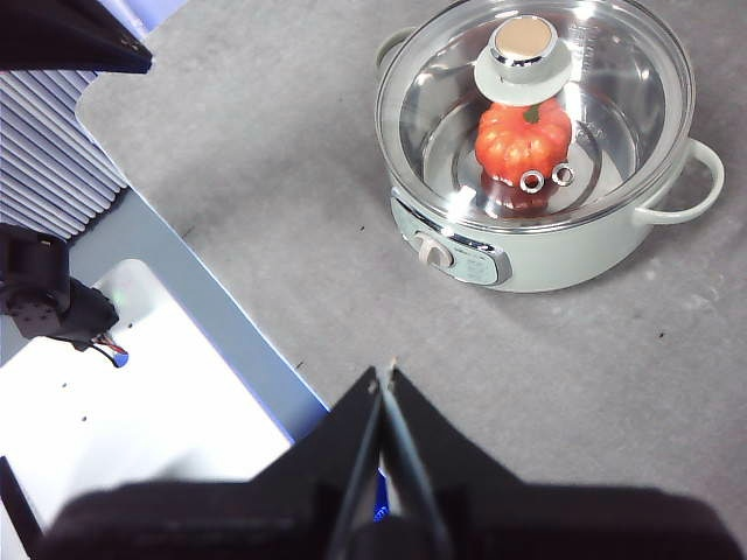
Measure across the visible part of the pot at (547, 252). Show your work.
Real size ≈ 23.2 cm
Opposite edges: (390, 182), (694, 87)
Size in pixels = √((694 - 390)² + (182 - 87)²) = 318 px
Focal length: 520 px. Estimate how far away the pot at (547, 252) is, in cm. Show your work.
Depth = focal length × real size / size in pixels = 520 × 23.2 / 318 = 37.9 cm
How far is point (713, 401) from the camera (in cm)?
42.2
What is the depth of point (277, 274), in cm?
56.3
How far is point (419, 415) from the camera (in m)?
0.102
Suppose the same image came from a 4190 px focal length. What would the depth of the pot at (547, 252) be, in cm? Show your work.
Depth = focal length × real size / size in pixels = 4190 × 23.2 / 318 = 305.7 cm
